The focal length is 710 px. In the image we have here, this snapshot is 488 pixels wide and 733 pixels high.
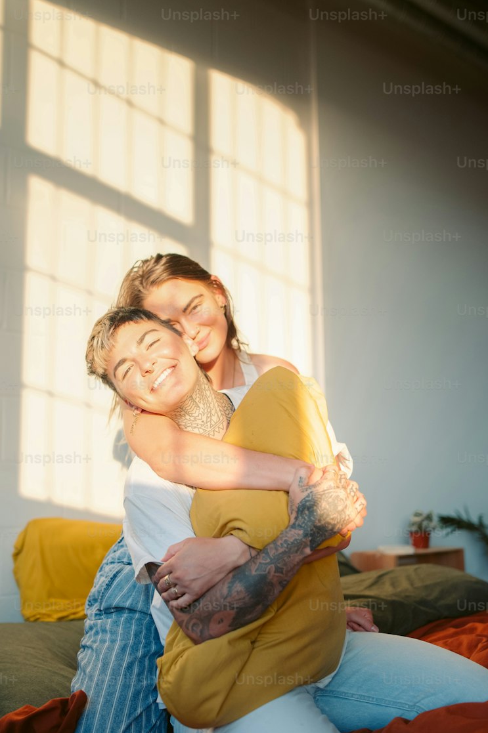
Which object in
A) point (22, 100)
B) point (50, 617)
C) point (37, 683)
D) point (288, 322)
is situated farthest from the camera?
point (288, 322)

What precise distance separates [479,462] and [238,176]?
8.41 feet

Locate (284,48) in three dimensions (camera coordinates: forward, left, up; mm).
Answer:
(4330, -235, 1875)

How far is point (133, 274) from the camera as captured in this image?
2.24 m

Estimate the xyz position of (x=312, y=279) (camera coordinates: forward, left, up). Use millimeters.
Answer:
(4204, -398, 507)

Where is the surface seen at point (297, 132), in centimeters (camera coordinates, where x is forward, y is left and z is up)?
(430, -32, 137)

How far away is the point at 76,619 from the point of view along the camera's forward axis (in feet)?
8.87

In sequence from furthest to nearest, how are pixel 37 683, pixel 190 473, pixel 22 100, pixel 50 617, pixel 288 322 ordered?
pixel 288 322, pixel 22 100, pixel 50 617, pixel 37 683, pixel 190 473

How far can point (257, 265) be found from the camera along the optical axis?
3.96 m

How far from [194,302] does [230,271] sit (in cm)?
176

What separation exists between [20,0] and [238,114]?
1.24 metres

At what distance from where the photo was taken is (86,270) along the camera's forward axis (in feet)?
10.9

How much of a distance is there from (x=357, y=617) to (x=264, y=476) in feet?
2.11

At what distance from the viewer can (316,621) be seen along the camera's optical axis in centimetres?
139

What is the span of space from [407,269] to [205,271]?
8.91ft

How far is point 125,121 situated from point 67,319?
1.08 m

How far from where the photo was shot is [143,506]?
1.53m

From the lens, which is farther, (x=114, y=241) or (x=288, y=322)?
(x=288, y=322)

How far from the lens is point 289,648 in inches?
52.3

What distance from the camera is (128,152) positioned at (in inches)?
140

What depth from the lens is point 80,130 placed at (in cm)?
342

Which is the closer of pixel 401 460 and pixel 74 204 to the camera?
pixel 74 204

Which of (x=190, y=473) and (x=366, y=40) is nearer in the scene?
(x=190, y=473)
